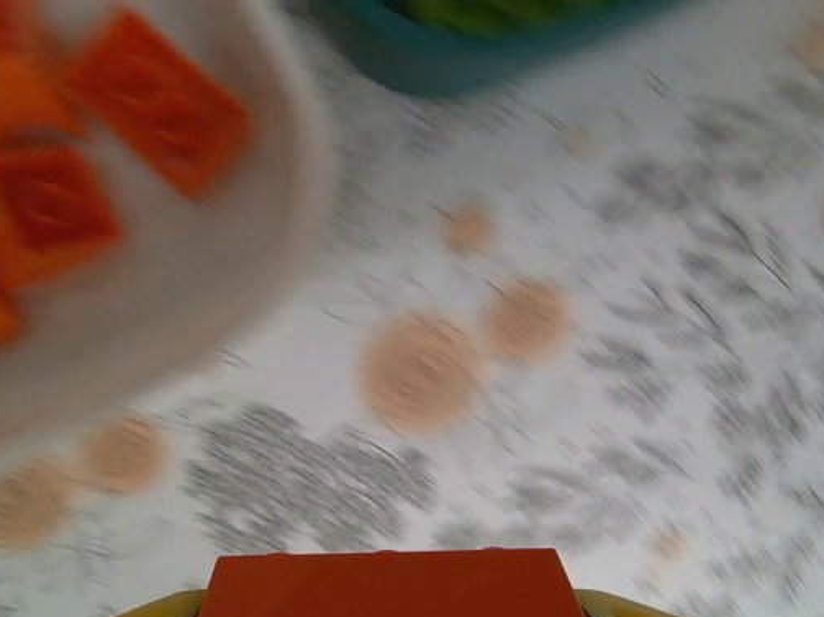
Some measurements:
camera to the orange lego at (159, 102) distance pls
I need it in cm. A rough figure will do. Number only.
19
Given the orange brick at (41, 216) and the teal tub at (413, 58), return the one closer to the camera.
teal tub
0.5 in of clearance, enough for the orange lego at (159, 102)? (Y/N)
N
